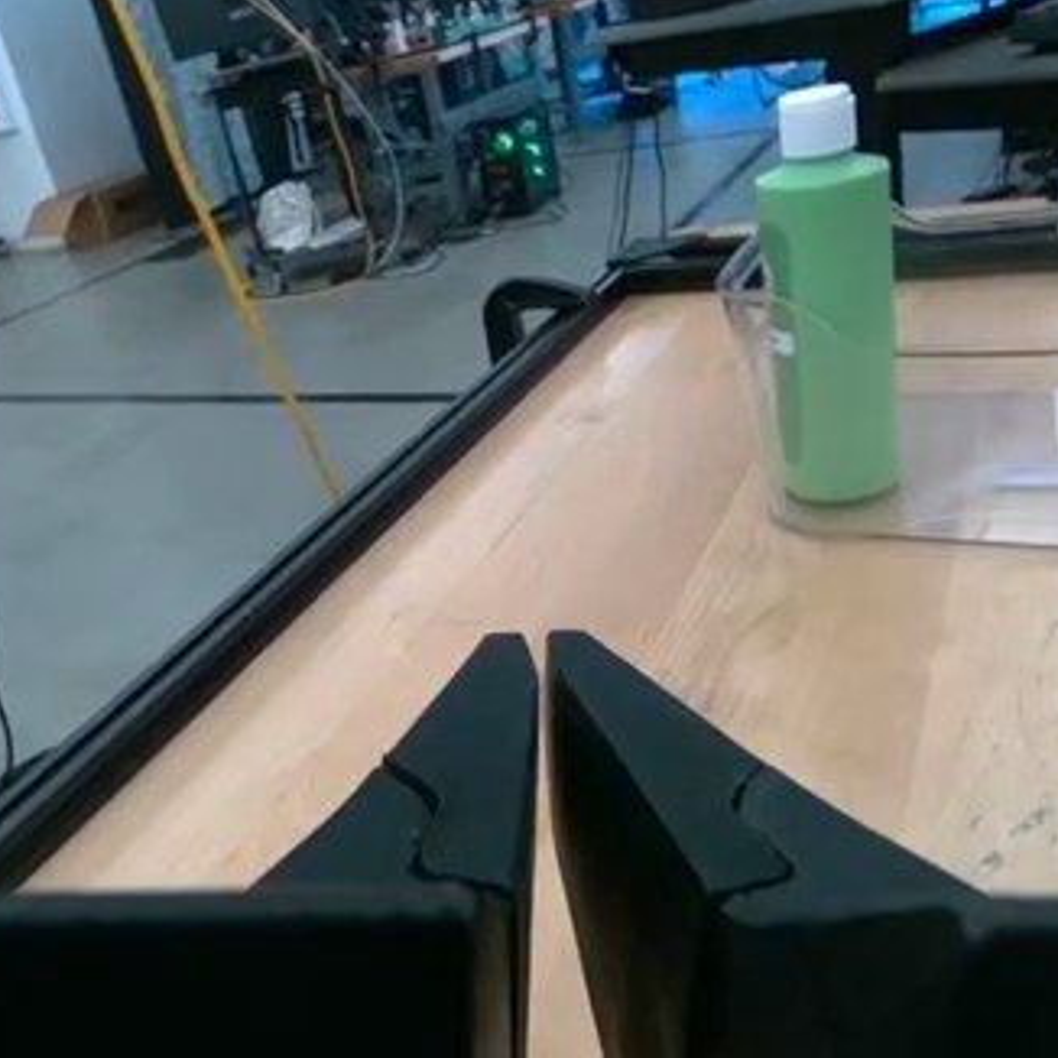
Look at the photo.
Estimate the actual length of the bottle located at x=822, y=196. 17 centimetres
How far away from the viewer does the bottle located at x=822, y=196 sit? 39 centimetres
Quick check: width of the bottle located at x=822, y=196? 5 centimetres
